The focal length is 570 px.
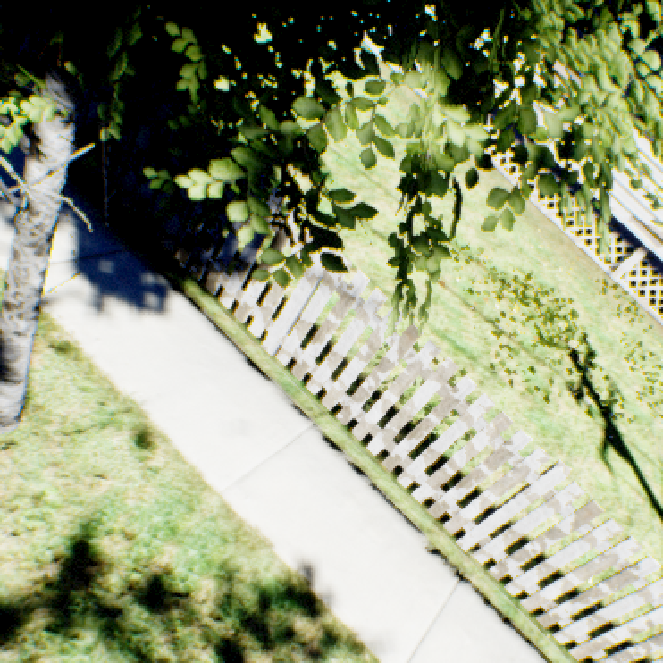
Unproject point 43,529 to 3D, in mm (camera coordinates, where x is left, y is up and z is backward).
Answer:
(1614, -1138, -3267)

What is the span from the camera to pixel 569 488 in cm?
405

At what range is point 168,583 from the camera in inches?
132

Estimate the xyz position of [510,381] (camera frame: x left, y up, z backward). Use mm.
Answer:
(-2346, -669, -7259)

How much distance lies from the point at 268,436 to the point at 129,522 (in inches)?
52.0

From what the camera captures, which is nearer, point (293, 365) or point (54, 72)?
point (54, 72)

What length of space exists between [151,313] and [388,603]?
9.79 feet

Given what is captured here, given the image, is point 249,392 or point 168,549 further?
point 249,392

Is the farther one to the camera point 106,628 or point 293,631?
point 293,631

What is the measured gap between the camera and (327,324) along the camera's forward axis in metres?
4.89

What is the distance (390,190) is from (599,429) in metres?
4.99

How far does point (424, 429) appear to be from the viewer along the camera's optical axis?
15.2 ft

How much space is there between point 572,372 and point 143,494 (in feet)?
22.1

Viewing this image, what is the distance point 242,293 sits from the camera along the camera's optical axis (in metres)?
5.37

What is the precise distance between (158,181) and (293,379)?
3.39 metres

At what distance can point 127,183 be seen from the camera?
5711mm

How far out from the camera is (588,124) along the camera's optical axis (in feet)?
4.62

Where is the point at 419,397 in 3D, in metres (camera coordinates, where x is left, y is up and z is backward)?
(-0.72, -0.55, -4.58)

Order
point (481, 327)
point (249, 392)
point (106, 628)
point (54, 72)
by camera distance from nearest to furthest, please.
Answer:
point (54, 72) < point (106, 628) < point (249, 392) < point (481, 327)

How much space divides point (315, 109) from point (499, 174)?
13.3 metres

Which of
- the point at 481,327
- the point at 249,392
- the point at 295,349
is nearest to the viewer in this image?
the point at 249,392

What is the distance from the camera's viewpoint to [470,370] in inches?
276

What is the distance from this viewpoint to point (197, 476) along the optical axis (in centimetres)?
398
